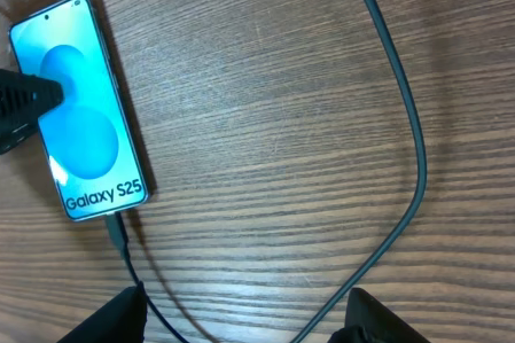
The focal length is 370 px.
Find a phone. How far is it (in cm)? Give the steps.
Location: (56, 39)
Edge pixels: (46, 8), (111, 212)
Size in the image = sqrt((111 - 46)^2 + (212 - 8)^2) = 214 px
True size: about 14.5 cm
Depth = focal length * true size / size in the image = 370 * 14.5 / 214 = 25.1 cm
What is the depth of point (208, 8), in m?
0.21
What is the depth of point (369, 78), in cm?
17.8
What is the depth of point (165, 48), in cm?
22.9
